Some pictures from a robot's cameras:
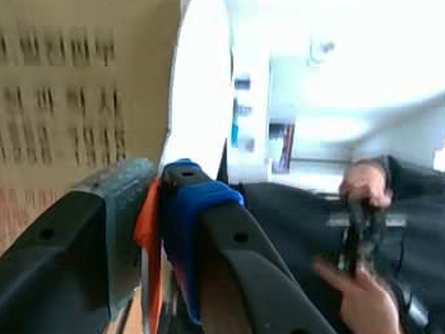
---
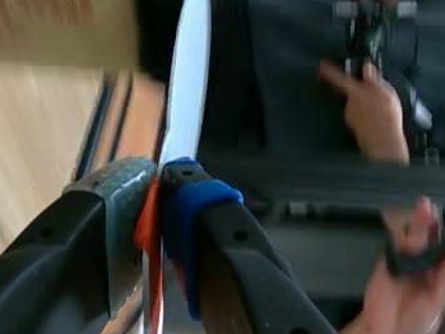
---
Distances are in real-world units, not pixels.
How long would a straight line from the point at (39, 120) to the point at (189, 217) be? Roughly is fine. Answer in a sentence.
I get 0.24 m.

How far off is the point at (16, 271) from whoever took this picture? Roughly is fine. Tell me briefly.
Close to 0.07 m.

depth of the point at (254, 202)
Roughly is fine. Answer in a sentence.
The point at (254, 202) sits about 0.79 m away.

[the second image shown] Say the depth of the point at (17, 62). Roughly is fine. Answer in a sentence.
The camera is 0.15 m from the point at (17, 62).

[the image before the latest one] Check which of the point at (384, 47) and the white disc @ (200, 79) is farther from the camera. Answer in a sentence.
The point at (384, 47) is farther.

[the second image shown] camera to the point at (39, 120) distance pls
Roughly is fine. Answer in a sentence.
The camera is 0.30 m from the point at (39, 120).

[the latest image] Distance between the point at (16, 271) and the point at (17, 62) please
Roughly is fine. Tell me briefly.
Around 0.10 m, point to point.

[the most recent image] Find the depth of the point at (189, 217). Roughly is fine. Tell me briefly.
Roughly 0.09 m.

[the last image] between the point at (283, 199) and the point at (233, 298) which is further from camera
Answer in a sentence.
The point at (283, 199) is further.

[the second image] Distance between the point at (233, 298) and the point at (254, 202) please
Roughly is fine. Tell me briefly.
0.72 m

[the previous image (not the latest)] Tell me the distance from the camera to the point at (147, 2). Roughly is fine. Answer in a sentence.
The depth is 0.13 m.

